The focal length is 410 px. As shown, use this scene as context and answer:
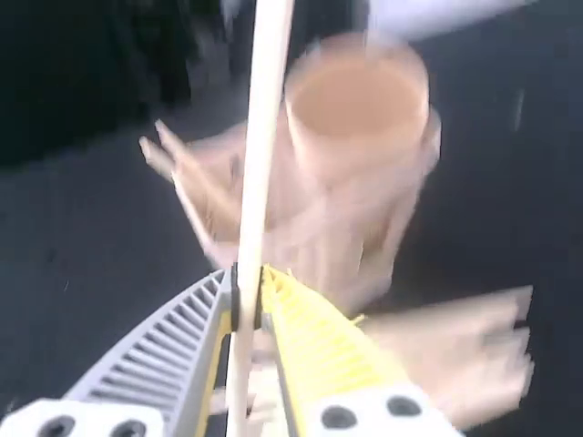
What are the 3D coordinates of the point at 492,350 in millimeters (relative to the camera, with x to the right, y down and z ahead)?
(171, 111, 337)

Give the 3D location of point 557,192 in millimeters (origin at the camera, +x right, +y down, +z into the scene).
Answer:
(285, -21, 428)

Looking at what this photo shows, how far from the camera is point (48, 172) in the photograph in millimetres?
505

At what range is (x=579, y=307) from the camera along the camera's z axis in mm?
357

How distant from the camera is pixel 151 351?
9.1 cm

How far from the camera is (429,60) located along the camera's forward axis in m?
0.581

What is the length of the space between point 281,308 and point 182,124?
47.0 centimetres

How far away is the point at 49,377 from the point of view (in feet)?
1.134

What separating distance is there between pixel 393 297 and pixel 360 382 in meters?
0.303

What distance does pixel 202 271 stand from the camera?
0.400m

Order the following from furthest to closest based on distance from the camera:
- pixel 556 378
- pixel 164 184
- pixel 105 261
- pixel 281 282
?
1. pixel 164 184
2. pixel 105 261
3. pixel 556 378
4. pixel 281 282

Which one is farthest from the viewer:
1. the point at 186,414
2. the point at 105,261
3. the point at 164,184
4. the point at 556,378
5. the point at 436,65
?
the point at 436,65

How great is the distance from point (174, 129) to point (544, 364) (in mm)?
466

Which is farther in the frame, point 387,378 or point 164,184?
point 164,184

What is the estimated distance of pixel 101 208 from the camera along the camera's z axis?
18.16 inches

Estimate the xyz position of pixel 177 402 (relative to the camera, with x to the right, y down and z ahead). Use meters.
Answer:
(-0.020, 0.036, 0.079)

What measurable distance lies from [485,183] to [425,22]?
329 mm

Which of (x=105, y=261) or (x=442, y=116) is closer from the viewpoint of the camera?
(x=105, y=261)

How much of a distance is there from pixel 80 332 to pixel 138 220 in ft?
0.414

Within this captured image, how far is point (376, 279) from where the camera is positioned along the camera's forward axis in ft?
1.208

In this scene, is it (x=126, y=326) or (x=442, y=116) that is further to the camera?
(x=442, y=116)

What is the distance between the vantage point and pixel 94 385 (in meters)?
0.081
